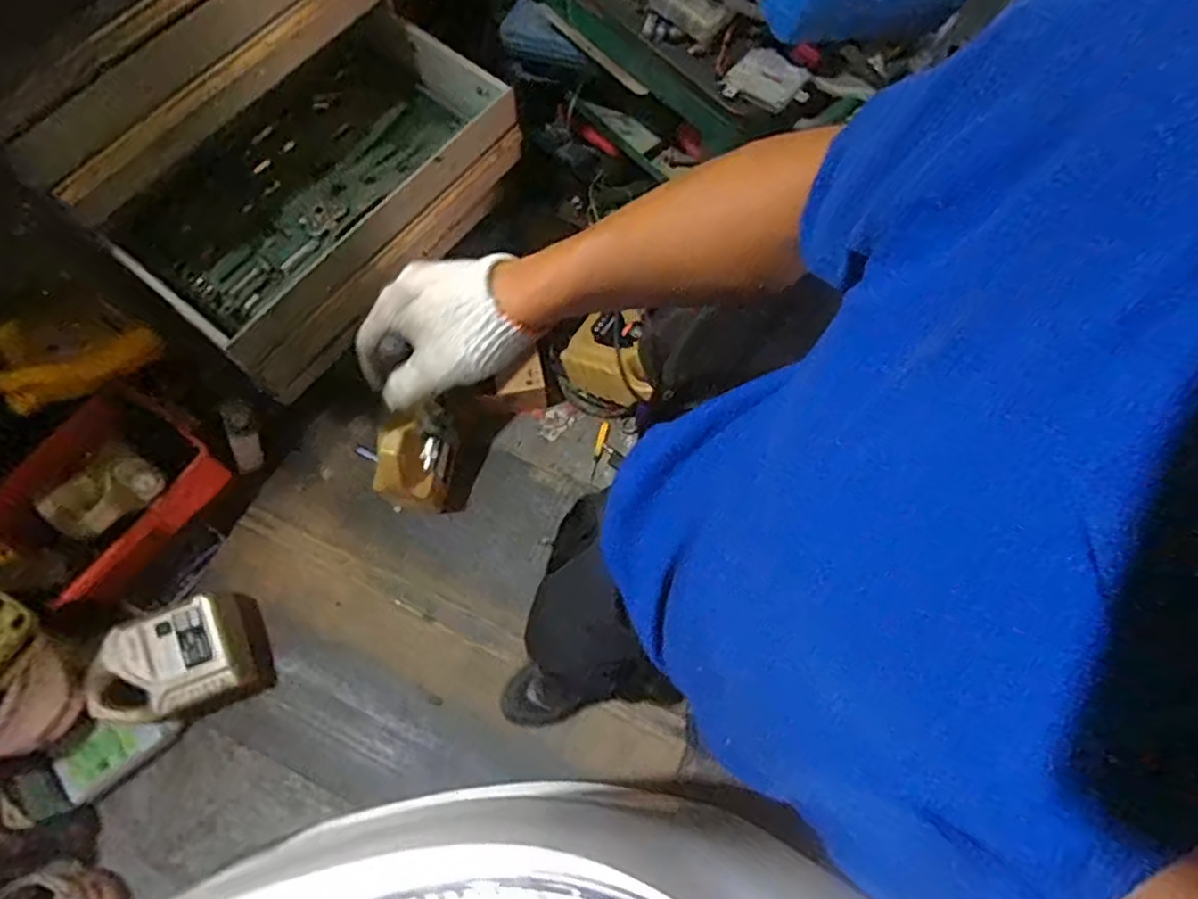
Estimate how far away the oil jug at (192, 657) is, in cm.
129.4
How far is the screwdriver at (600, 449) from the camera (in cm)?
153.0
